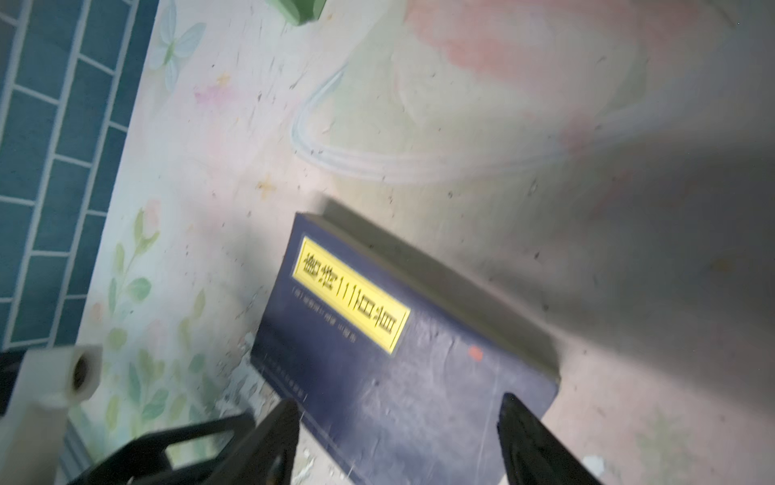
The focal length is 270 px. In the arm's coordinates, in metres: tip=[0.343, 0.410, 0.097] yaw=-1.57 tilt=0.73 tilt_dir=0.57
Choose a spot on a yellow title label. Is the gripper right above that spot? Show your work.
Yellow title label: pixel (369, 308)
Where the gripper would land: (438, 366)
Offset right in the image ≈ -0.040 m
Offset up in the image ≈ 0.027 m
Image right, in the arm's axes = (cos(yaw), sin(yaw)) = (cos(-1.57), sin(-1.57)) = (0.001, -1.000)
Image up, in the arm's axes = (-sin(yaw), cos(yaw)) = (1.000, 0.001)
Move = offset right * image right + offset up * image up = -0.040 * (0.001, -1.000) + 0.027 * (1.000, 0.001) = (0.027, 0.040) m
Goal = tip + move = (0.343, 0.410) + (0.027, 0.040) = (0.370, 0.450) m
Length of the move = sqrt(0.027^2 + 0.040^2) = 0.048 m
Lined up (within 0.02 m)? 0.048 >= 0.02, so no
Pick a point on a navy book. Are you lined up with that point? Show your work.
Navy book: pixel (396, 381)
Where the gripper would land: (438, 366)
Offset right in the image ≈ -0.024 m
Offset up in the image ≈ -0.010 m
Image right, in the arm's axes = (cos(yaw), sin(yaw)) = (cos(-1.57), sin(-1.57)) = (0.001, -1.000)
Image up, in the arm's axes = (-sin(yaw), cos(yaw)) = (1.000, 0.001)
Move = offset right * image right + offset up * image up = -0.024 * (0.001, -1.000) + (-0.010) * (1.000, 0.001) = (-0.010, 0.024) m
Goal = tip + move = (0.343, 0.410) + (-0.010, 0.024) = (0.333, 0.434) m
Length of the move = sqrt((-0.010)^2 + 0.024^2) = 0.026 m
Lined up (within 0.02 m)? 0.026 >= 0.02, so no
